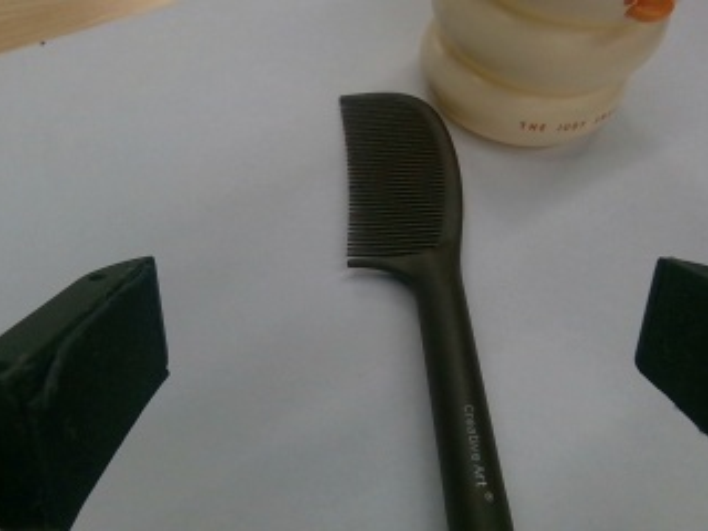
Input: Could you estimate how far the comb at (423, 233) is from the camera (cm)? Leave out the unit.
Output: 20.0
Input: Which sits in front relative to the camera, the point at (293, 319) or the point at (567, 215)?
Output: point at (293, 319)
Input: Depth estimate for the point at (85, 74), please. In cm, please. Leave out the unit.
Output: 25.3
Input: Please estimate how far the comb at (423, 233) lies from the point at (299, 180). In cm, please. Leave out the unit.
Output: 6.5
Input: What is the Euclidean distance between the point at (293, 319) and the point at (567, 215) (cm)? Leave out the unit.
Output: 13.4
